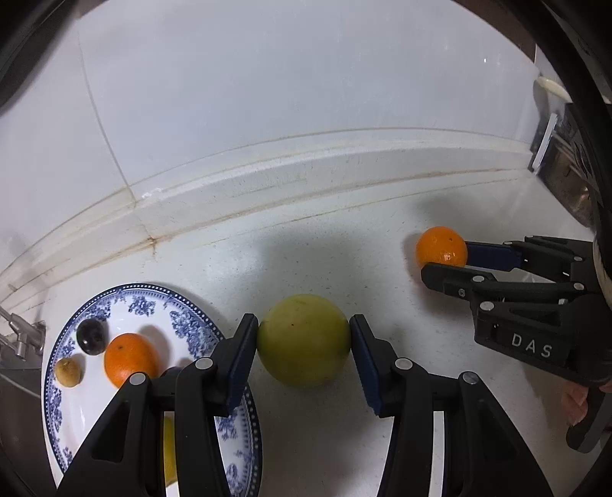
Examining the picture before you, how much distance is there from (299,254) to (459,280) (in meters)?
0.12

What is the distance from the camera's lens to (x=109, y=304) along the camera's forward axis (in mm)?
149

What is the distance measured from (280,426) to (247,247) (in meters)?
0.14

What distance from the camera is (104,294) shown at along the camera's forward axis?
0.15 m

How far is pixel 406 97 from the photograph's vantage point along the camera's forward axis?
185 mm

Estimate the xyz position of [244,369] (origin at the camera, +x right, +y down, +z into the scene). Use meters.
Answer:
(-0.023, 0.044, 0.085)

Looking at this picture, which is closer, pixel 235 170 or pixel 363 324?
pixel 363 324

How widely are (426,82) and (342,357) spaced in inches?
10.63

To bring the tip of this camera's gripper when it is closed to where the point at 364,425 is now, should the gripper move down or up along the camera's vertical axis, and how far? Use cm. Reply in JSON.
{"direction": "down", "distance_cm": 6.1}

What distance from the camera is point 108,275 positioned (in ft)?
0.60

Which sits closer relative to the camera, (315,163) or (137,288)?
(137,288)

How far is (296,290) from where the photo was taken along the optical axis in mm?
168

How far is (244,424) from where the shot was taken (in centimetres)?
10.1

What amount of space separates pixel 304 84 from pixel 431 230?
156 millimetres

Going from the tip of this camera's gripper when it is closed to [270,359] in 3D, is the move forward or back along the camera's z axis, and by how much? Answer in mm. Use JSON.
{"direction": "back", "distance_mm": 34}

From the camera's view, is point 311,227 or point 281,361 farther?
point 311,227

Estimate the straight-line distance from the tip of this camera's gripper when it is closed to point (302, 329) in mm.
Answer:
36

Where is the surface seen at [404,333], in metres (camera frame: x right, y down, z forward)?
(0.068, 0.050, 0.142)

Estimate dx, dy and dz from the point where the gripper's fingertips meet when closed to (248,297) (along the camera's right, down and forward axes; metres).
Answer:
(-0.040, -0.007, 0.036)

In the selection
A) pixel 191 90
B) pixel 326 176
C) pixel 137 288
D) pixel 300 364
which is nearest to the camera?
pixel 300 364

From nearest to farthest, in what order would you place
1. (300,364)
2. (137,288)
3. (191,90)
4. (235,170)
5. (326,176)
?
(300,364) < (191,90) < (137,288) < (235,170) < (326,176)

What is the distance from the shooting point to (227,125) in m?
0.17

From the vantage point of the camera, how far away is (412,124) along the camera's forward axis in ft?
0.70

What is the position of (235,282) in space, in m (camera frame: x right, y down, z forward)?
(-0.052, 0.018, 0.174)

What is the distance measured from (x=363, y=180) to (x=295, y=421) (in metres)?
0.23

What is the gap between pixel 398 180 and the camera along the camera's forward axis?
0.25 metres

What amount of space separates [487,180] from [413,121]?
0.583 ft
